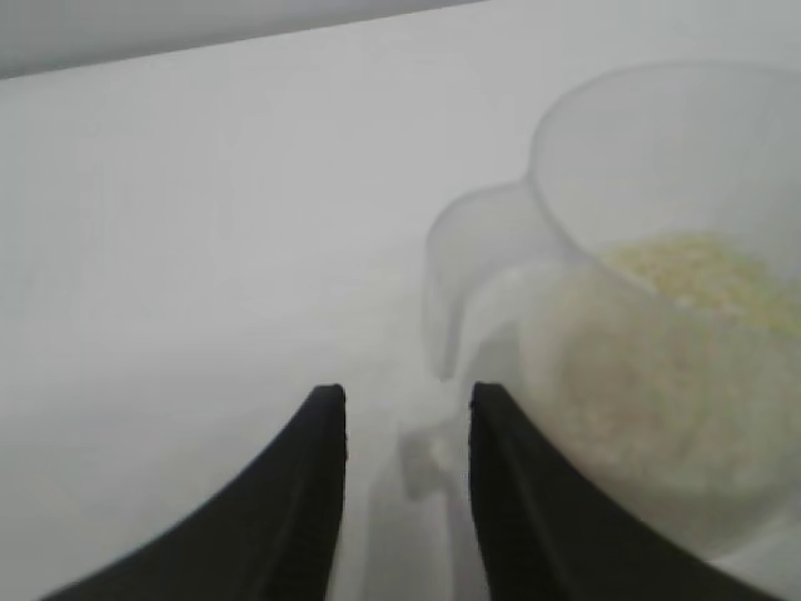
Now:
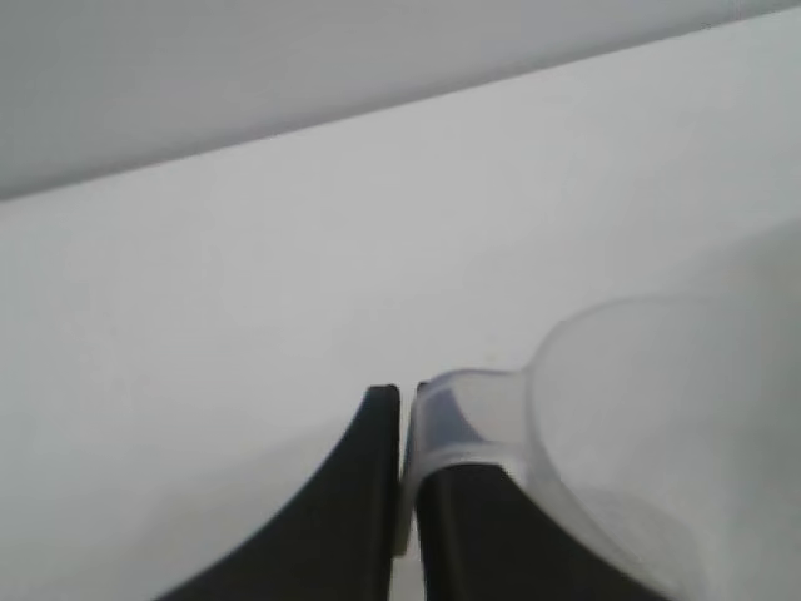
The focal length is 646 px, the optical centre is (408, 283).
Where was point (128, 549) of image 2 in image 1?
[94, 393]
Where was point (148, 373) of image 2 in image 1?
[149, 239]
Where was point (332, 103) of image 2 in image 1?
[386, 0]
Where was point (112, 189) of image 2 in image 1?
[151, 67]
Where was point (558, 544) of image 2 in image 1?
on the gripper
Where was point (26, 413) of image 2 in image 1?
[27, 261]
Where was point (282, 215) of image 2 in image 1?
[313, 106]
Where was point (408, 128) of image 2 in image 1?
[463, 32]
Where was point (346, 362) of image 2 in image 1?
[346, 250]
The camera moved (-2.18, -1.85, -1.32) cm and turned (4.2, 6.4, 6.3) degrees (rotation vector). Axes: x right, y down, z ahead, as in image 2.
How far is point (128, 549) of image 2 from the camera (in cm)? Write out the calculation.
Same point in image 1: (94, 393)
Lens distortion: small
With the camera's turn undone = (94, 393) rotated by (-4.2, -6.4, -6.3) degrees = (11, 492)
Parallax in x = 11 - 128 = -117 px
Pixels from centre = 11 - 408 = -397 px
Depth = (focal length × move right - pixels from centre × move ahead) / parallax = (646 × (-2.18) - (-397) × (-1.32)) / (-117) = (-1408.28 - 524.04) / (-117) = -1932.32 / (-117) = 16.5 cm
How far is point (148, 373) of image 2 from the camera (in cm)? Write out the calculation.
Same point in image 1: (149, 239)
Lens distortion: small
With the camera's turn undone = (149, 239) rotated by (-4.2, -6.4, -6.3) degrees = (60, 320)
Parallax in x = 60 - 148 = -88 px
Pixels from centre = 60 - 408 = -348 px
Depth = (focal length × move right - pixels from centre × move ahead) / parallax = (646 × (-2.18) - (-348) × (-1.32)) / (-88) = (-1408.28 - 459.36) / (-88) = -1867.64 / (-88) = 21.2 cm
